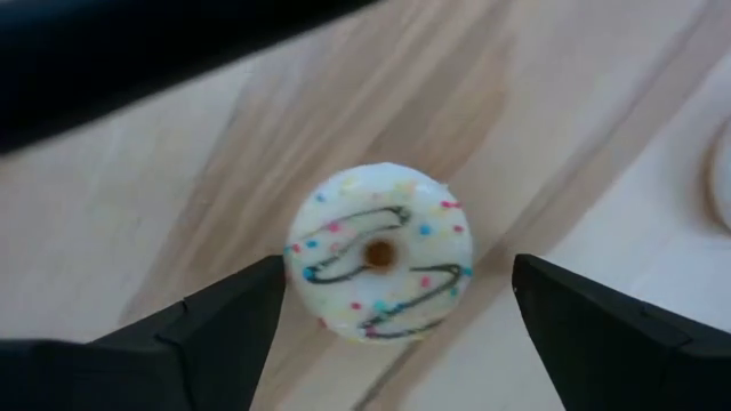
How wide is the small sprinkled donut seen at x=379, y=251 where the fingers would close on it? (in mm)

50mm

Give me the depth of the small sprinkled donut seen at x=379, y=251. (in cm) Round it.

10cm

